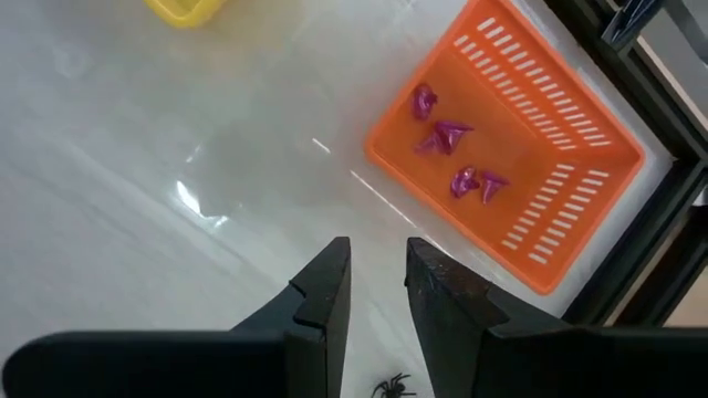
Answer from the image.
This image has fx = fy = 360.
1. How far is the orange basket located at (554,189) from the end of the gripper fingers (m)?
0.203 m
